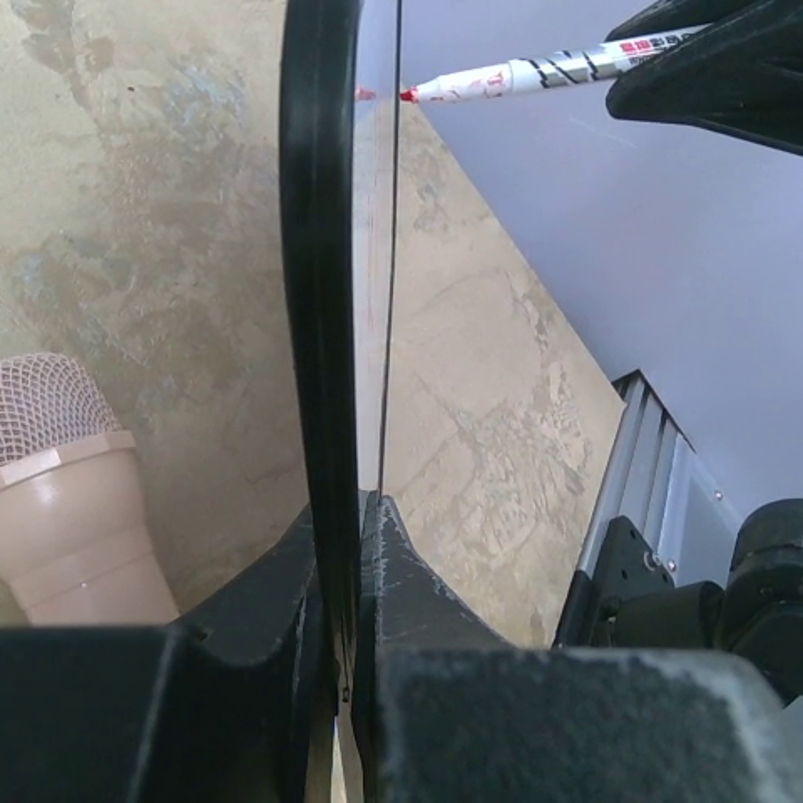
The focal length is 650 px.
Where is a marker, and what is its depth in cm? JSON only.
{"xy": [567, 67], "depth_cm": 18.7}
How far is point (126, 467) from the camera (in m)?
0.177
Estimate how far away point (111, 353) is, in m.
0.237
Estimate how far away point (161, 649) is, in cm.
4.1
